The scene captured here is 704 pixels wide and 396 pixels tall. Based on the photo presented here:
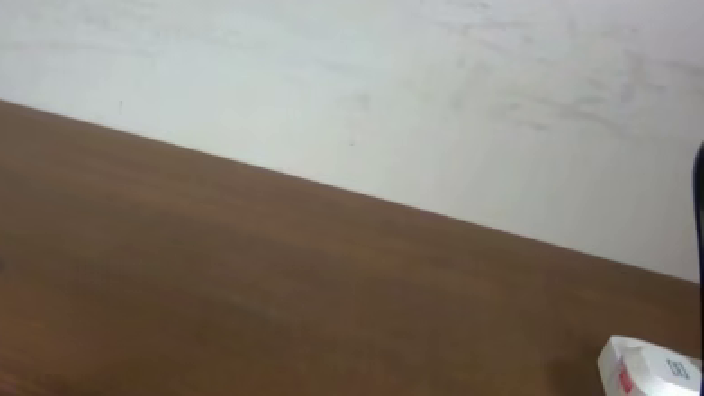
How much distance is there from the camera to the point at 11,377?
297 mm

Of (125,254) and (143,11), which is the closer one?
(125,254)

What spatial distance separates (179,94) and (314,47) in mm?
159

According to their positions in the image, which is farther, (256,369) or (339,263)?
(339,263)

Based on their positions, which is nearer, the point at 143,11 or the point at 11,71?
the point at 143,11

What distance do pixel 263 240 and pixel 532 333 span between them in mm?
226

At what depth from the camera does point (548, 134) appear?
58.8 cm

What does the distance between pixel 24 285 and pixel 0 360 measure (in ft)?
0.253

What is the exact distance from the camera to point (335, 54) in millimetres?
587

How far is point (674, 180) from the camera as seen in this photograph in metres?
0.588

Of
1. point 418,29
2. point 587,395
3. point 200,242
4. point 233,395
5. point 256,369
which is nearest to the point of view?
point 233,395

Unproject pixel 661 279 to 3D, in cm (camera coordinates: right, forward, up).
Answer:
(29.8, 60.9, -8.1)

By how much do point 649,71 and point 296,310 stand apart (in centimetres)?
37.7

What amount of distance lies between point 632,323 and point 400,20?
33.3cm

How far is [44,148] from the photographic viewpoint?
1.855ft

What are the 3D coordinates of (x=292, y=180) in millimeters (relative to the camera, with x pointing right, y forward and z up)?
(-66, 632, 18)

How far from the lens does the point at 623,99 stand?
567mm

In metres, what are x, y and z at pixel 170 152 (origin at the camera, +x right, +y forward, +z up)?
(-0.202, 0.631, 0.051)

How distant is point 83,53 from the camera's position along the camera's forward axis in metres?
0.623

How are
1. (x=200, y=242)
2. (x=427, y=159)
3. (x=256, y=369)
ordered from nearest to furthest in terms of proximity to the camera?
(x=256, y=369) → (x=200, y=242) → (x=427, y=159)

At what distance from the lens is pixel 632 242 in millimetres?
616

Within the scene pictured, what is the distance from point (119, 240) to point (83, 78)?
11.00 inches

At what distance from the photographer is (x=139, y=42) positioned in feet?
2.001
